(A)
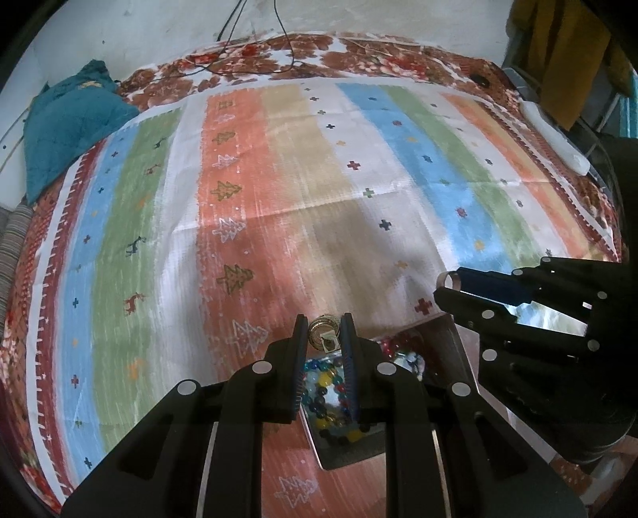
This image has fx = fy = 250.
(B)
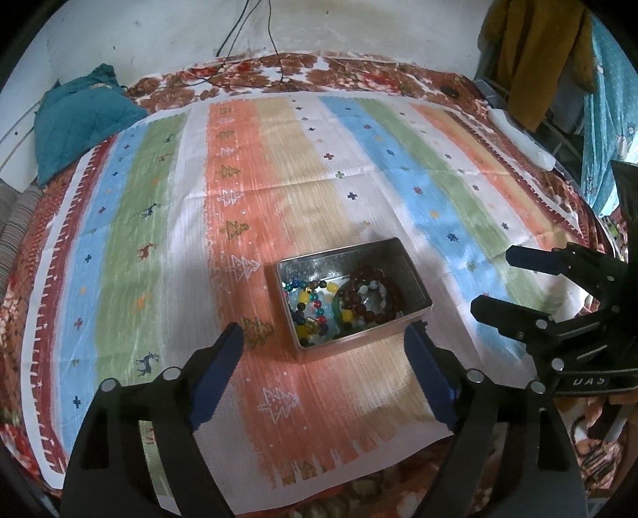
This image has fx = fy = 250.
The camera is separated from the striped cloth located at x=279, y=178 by 397mm.
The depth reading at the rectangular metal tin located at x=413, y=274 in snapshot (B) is 250mm.
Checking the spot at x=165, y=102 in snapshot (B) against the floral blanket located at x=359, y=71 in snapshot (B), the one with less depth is the spot at x=165, y=102 in snapshot (B).
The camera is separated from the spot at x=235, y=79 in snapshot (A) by 488mm.
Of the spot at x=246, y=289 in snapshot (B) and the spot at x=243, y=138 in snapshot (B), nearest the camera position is the spot at x=246, y=289 in snapshot (B).
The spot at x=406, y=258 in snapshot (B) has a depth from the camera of 259mm.
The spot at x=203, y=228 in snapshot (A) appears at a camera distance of 282mm.
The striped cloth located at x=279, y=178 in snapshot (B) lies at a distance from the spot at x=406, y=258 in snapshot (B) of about 256mm.
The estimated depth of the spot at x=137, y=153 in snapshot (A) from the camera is 352mm.
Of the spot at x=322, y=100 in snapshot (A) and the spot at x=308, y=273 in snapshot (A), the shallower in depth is the spot at x=308, y=273 in snapshot (A).
